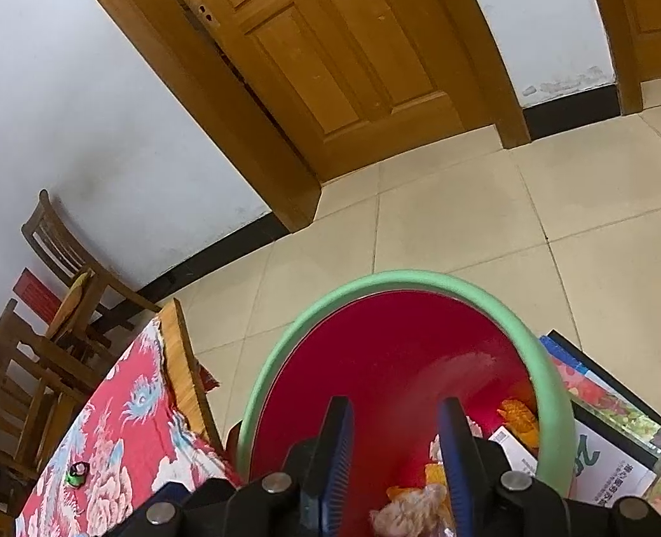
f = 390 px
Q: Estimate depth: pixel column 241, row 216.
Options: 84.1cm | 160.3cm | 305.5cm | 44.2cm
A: 160.3cm
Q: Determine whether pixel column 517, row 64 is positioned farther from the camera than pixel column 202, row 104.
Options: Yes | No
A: No
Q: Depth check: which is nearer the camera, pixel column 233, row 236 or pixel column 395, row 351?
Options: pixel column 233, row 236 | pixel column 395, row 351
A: pixel column 395, row 351
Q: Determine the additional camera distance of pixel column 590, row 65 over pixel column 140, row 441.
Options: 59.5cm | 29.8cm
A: 59.5cm
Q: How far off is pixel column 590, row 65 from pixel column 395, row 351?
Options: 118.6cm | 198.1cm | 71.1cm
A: 118.6cm
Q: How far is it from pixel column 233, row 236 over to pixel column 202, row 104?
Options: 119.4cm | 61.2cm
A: 61.2cm
